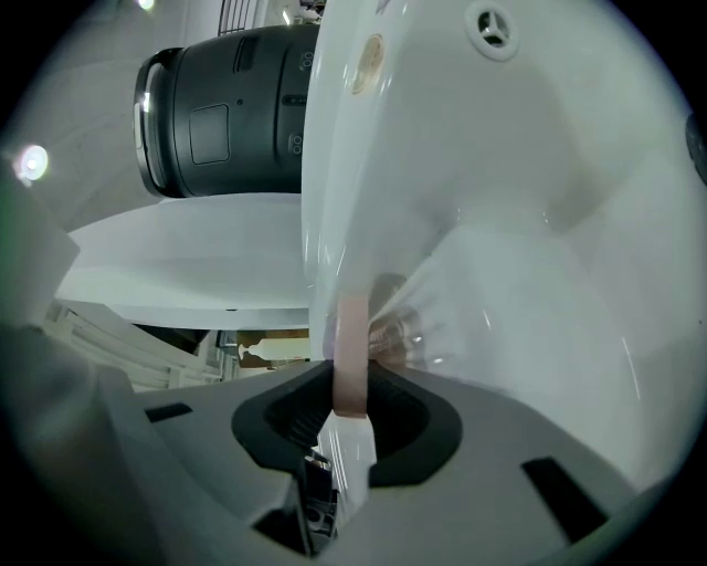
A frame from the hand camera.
1. How much distance separates the camera from the spot at (261, 238), in millimeters?
296mm
2. Depth estimate for the spot at (307, 251), please. Answer in millimeters.
254mm
3. Depth estimate for the spot at (251, 152), please. Answer in millimeters.
344mm
4. Find the distance between the spot at (341, 385) and the camera. Answer in millimeters.
95mm
5. ok so the spot at (346, 302) and the spot at (257, 293), which one is further away from the camera in this shot
the spot at (257, 293)
6. Could you estimate how far the spot at (265, 227) is from the camera, in millimeters?
314mm
7. The spot at (307, 251) from the spot at (251, 152), distance, in millimeters?
382mm
